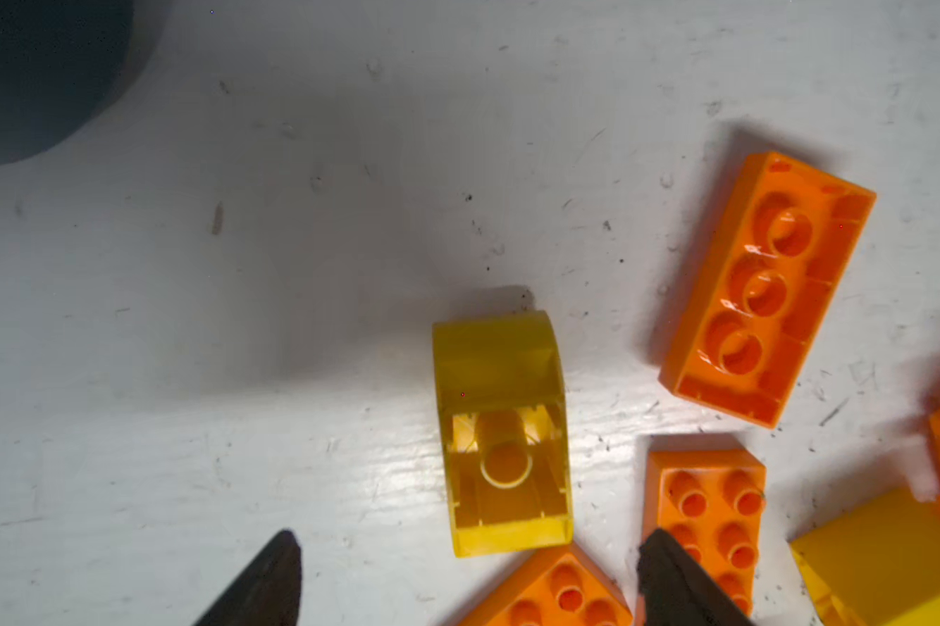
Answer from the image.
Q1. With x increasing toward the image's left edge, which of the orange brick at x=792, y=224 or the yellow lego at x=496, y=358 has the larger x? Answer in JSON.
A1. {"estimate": "the yellow lego"}

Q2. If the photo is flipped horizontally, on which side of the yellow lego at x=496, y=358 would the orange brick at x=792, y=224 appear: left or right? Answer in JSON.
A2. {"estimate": "left"}

